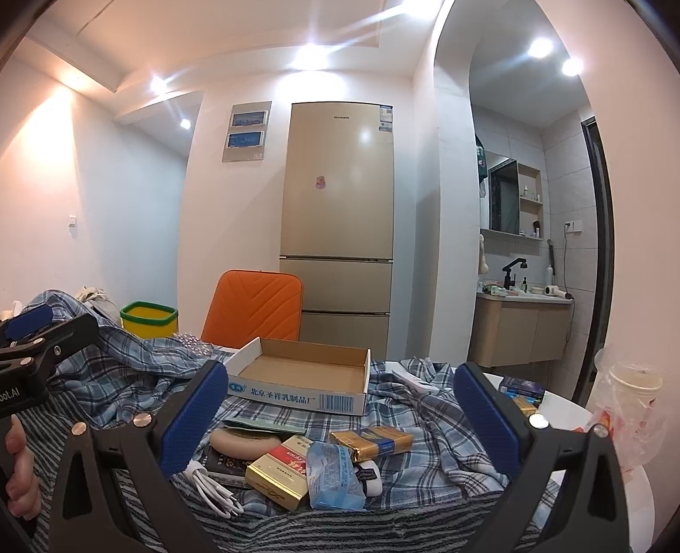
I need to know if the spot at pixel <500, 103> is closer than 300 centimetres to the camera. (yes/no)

Yes.

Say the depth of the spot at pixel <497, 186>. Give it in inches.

65.1 inches.

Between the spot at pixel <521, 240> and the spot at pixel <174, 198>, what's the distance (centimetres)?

405.8 centimetres.

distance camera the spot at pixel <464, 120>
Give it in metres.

1.247 metres.

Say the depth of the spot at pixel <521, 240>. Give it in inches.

67.3 inches.

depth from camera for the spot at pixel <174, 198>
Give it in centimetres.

312.7 centimetres.

